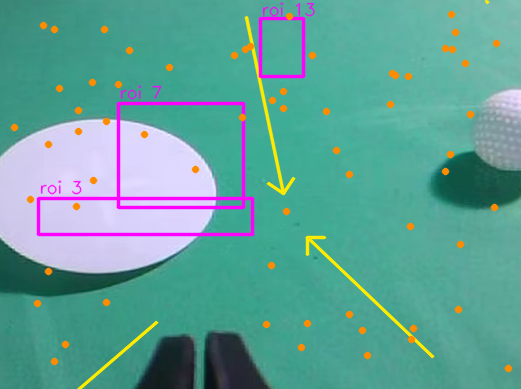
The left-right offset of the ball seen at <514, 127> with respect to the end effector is 15 cm right.
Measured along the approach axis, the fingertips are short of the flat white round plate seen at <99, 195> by 22 cm.
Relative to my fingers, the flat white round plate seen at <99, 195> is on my left.
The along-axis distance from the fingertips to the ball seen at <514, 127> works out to 21 cm.
